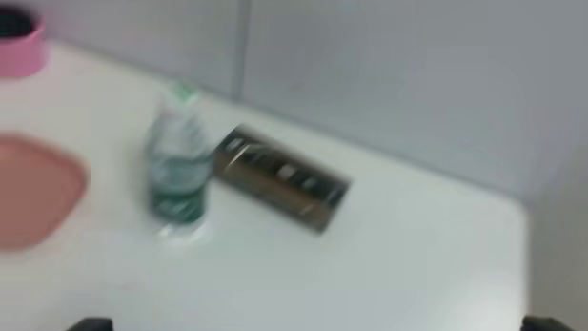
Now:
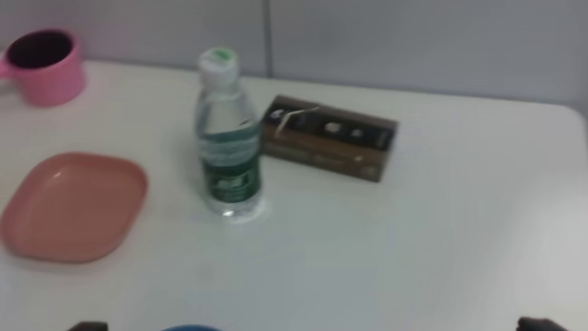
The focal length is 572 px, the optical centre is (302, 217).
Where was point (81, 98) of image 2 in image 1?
[39, 77]
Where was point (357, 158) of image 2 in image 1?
[305, 207]
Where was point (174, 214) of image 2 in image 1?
[108, 222]
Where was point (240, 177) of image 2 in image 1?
[183, 203]
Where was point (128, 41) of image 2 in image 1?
[101, 31]
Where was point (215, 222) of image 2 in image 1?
[148, 240]
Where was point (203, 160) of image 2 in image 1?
[149, 177]
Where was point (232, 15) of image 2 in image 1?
[212, 34]
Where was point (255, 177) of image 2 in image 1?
[200, 204]
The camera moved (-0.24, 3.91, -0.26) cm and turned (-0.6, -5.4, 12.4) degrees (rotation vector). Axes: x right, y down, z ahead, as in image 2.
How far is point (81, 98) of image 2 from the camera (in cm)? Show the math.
In image 1: (39, 77)
Lens distortion: small
With the camera's turn undone = (39, 77) rotated by (0.6, 5.4, -12.4) degrees = (78, 128)
Parallax in y = 128 - 98 = 30 px
Pixels from centre = 128 - 217 = -89 px
Depth = (focal length × move down - pixels from centre × move ahead) / parallax = (572 × 3.91 - (-89) × (-0.26)) / 30 = (2236.52 - 23.14) / 30 = 2213.38 / 30 = 73.8 cm
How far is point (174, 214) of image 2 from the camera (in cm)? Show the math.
In image 1: (108, 222)
Lens distortion: small
With the camera's turn undone = (108, 222) rotated by (0.6, 5.4, -12.4) degrees = (171, 251)
Parallax in y = 251 - 214 = 37 px
Pixels from centre = 251 - 217 = 34 px
Depth = (focal length × move down - pixels from centre × move ahead) / parallax = (572 × 3.91 - 34 × (-0.26)) / 37 = (2236.52 - (-8.84)) / 37 = 2245.36 / 37 = 60.7 cm
